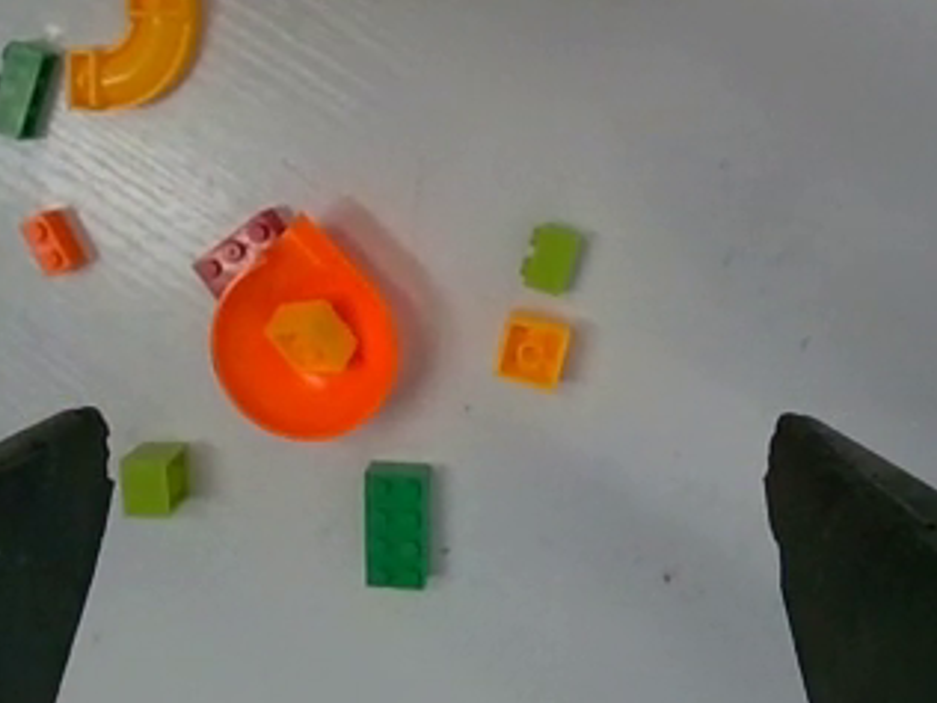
Prompt: For a person standing where the camera is and facing the same way, which hand, left or right, is nearer to the small round orange dish at pixel 309,404?
Response: Left

Prompt: Measuring x from the photo's centre, increasing to the right, is the small round orange dish at pixel 309,404's horizontal error positive or negative?
Response: Negative

